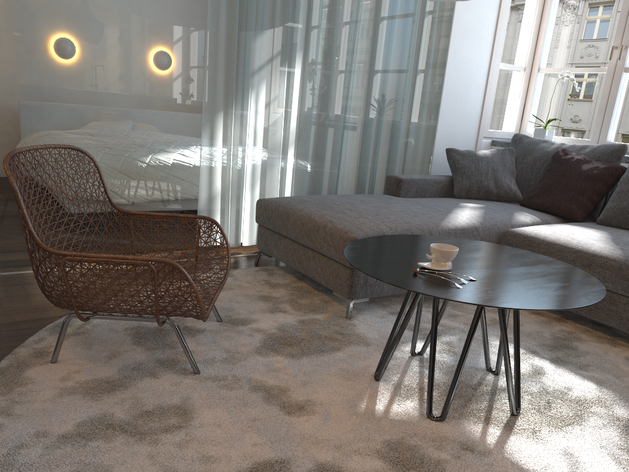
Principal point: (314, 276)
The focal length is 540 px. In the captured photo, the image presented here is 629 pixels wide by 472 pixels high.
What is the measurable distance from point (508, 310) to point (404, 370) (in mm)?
443

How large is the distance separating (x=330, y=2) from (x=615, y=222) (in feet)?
6.84

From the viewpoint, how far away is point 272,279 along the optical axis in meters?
3.01

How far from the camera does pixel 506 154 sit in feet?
12.3

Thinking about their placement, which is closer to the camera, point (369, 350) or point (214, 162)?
point (369, 350)

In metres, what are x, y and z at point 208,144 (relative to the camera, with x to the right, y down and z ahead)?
(-0.61, -0.76, 3.11)

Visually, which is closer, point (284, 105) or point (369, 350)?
point (369, 350)

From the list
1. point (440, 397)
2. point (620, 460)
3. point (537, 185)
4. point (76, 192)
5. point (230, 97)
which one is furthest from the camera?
point (537, 185)

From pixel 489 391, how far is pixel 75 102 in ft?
7.64

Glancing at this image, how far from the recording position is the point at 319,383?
1.91 metres

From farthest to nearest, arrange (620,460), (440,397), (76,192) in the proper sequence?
(76,192) → (440,397) → (620,460)

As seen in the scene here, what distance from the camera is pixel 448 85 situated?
395 cm

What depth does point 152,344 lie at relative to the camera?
2098mm

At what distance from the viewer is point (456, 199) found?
3.58 m

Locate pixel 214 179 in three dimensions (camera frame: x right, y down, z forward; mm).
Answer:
(-590, -570, 3189)

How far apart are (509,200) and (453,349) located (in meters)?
1.68

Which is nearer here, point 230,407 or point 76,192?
point 230,407

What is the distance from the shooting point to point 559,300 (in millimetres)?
1541

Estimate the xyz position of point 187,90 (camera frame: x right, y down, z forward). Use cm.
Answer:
(-69, -101, 295)

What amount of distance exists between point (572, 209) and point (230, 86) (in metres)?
2.11

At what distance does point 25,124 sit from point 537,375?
100 inches

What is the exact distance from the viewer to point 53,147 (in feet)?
6.70

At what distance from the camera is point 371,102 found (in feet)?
11.9
